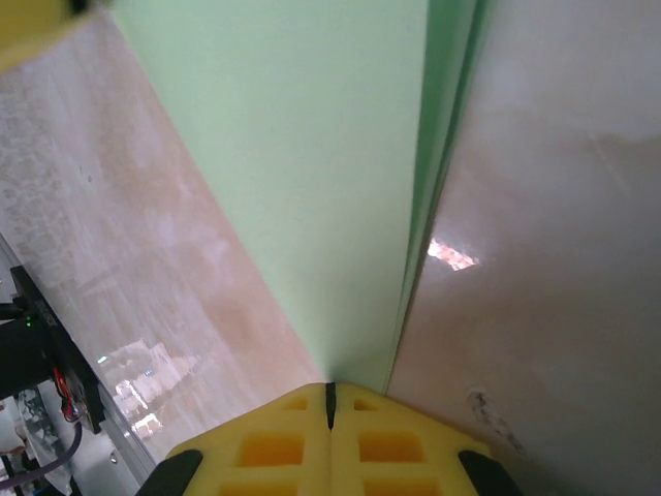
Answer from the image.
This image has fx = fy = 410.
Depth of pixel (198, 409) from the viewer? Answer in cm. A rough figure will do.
17 cm
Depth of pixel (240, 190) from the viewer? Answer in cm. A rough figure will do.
10 cm
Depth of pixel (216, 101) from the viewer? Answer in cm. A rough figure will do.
9 cm
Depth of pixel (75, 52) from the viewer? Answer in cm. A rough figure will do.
14 cm
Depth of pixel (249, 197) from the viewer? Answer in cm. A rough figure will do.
9 cm
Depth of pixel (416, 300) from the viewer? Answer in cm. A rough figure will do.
7 cm
